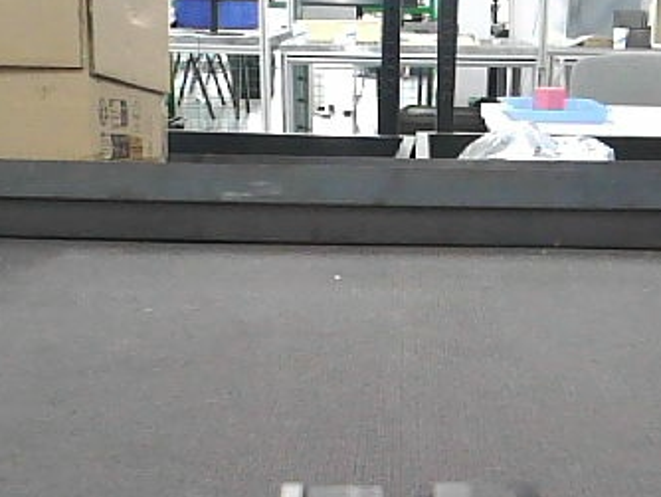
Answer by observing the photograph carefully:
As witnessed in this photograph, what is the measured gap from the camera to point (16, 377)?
634 millimetres

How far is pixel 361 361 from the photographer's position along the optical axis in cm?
65.1

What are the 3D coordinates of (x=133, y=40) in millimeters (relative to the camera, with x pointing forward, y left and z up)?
(1062, 205, 217)

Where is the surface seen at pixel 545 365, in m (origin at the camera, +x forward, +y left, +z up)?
(0.641, -0.142, -0.078)

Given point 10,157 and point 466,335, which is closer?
point 466,335

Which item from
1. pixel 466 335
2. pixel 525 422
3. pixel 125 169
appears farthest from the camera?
pixel 125 169

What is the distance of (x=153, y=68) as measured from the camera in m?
1.13

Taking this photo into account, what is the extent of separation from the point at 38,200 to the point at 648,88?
1.89m

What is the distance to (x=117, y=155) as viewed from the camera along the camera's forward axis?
1027 millimetres

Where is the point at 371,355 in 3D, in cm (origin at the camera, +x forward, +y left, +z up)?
(66.2, -2.7, -7.3)

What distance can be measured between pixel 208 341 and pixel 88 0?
416 mm

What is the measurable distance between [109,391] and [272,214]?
14.45 inches

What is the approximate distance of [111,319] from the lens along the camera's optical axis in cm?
74.1

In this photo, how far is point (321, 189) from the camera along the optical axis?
0.93 meters

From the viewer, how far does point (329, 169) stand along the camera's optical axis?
947 millimetres

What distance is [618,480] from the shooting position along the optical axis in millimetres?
488

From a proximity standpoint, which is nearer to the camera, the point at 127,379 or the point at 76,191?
the point at 127,379

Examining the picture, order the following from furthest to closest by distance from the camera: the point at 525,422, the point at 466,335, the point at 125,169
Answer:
the point at 125,169 → the point at 466,335 → the point at 525,422

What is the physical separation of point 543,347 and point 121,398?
0.931 ft

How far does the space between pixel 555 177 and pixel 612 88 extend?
167.6cm

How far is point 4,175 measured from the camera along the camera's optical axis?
95.5 centimetres

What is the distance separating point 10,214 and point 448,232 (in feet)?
1.37

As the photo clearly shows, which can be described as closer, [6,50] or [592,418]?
[592,418]
